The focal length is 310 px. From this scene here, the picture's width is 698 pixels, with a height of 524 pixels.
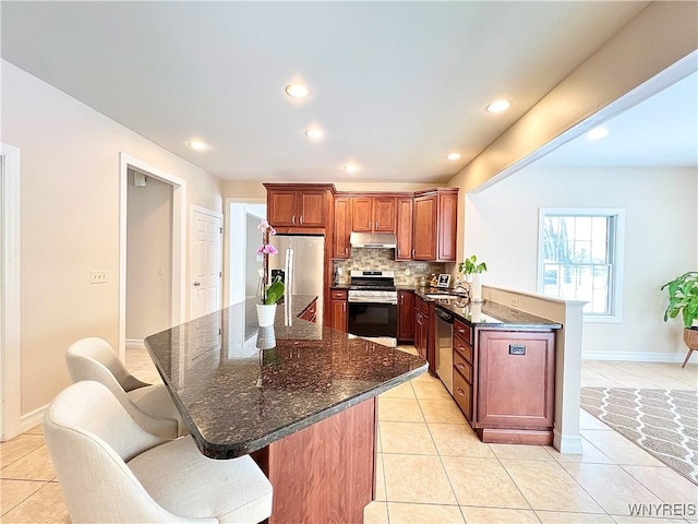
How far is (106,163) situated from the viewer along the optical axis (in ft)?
9.49

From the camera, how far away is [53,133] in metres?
2.41

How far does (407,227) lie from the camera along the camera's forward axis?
4.80 m

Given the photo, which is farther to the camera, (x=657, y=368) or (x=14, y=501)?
(x=657, y=368)

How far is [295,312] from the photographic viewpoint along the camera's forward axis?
2434mm

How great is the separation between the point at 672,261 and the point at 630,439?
3.14 metres

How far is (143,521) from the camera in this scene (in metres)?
0.71

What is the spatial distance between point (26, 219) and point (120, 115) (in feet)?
3.99

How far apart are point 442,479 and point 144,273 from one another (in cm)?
428

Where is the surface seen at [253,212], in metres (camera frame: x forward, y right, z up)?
(7.20, -2.19, 1.14)

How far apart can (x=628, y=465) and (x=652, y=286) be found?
128 inches

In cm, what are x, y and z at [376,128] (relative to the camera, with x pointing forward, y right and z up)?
(300, 27, 128)

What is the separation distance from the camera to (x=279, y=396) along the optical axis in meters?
0.93

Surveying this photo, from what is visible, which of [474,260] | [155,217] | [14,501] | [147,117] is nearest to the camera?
[14,501]

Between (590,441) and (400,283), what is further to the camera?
(400,283)

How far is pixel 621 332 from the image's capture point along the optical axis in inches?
167

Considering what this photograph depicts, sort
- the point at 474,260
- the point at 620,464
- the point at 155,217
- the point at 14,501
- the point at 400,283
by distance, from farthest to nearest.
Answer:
the point at 400,283 > the point at 155,217 > the point at 474,260 > the point at 620,464 > the point at 14,501

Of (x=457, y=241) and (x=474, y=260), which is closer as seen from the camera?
(x=474, y=260)

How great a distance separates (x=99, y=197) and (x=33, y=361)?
4.64 ft

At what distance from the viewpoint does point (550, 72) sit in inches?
79.4

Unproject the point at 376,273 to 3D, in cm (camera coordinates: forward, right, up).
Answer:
(504, 45, -18)

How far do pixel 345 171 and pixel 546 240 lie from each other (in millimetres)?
3012

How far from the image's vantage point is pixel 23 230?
86.7 inches
